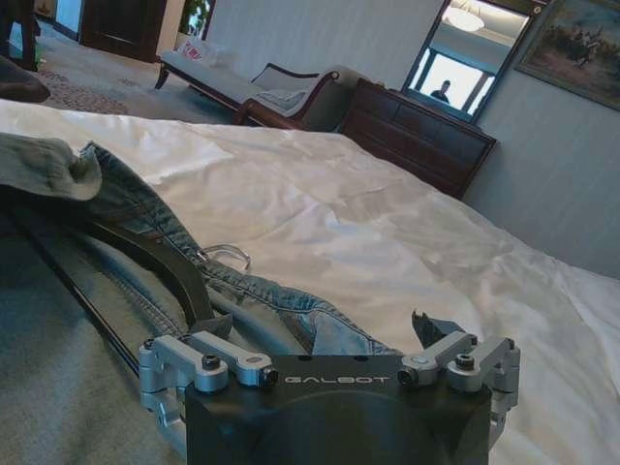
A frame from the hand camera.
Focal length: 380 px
At which pixel can you see the denim, and how far away, in m?
[116, 194], 0.45 m
